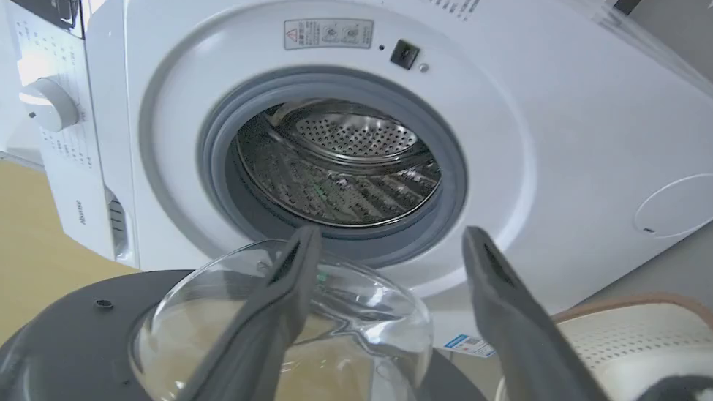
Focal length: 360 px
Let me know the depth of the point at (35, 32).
Roughly 14.8 inches from the viewpoint.
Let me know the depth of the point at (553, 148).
Roughly 14.6 inches from the viewpoint.
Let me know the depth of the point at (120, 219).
Roughly 22.6 inches from the viewpoint.
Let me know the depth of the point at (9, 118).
Roughly 46.7 inches from the viewpoint.
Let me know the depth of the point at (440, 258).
Roughly 21.9 inches from the viewpoint.
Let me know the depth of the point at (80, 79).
Roughly 15.8 inches from the viewpoint.
